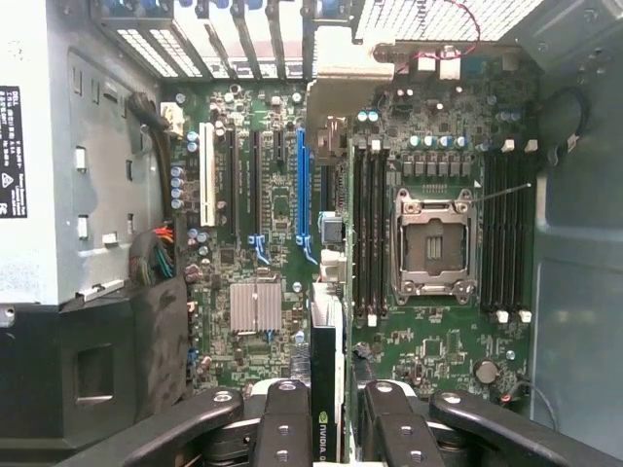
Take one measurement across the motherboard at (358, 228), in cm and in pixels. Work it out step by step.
Real size ≈ 30.8 cm
Endpoints: (182, 228), (531, 228)
Size in the image = 531 - 182 = 349 px
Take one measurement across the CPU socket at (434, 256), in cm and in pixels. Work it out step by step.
Real size ≈ 8.3 cm
Endpoints: (434, 200), (434, 295)
Size in the image = 295 - 200 = 95 px
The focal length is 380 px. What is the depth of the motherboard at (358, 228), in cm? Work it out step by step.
Depth = focal length · real size / size in the image = 380 · 30.8 / 349 = 33.5 cm
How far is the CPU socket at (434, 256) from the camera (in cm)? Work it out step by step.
Depth = focal length · real size / size in the image = 380 · 8.3 / 95 = 33.2 cm
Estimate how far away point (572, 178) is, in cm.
29.6
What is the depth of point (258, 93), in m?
0.33
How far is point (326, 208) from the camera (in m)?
0.33
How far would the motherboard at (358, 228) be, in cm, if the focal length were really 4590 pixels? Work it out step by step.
Depth = focal length · real size / size in the image = 4590 · 30.8 / 349 = 405.1 cm
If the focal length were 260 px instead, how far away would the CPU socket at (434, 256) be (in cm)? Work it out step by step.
Depth = focal length · real size / size in the image = 260 · 8.3 / 95 = 22.7 cm
